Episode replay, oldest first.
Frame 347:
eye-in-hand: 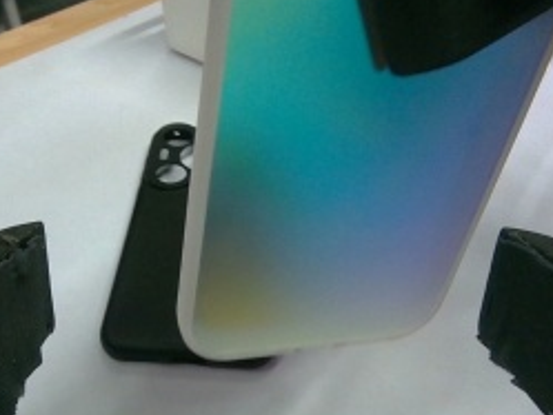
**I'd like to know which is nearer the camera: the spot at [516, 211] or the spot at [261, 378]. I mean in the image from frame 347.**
spot at [261, 378]

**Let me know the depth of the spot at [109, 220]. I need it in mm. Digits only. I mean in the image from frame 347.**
260

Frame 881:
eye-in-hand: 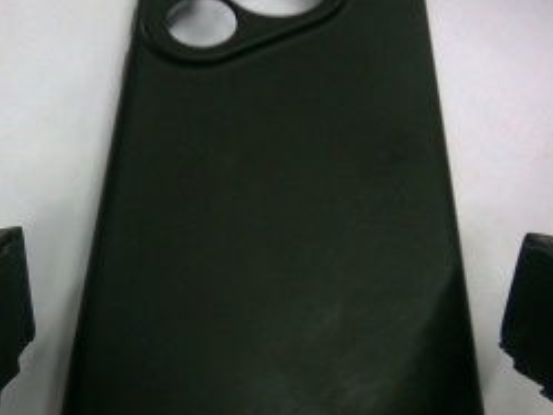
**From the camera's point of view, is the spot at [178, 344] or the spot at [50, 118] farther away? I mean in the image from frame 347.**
spot at [50, 118]

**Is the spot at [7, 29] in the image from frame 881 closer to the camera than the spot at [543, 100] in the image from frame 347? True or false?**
true

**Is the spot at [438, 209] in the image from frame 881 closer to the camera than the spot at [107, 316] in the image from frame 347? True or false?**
true

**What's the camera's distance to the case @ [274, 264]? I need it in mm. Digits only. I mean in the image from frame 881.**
96

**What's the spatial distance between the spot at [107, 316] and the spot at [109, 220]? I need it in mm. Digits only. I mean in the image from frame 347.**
71

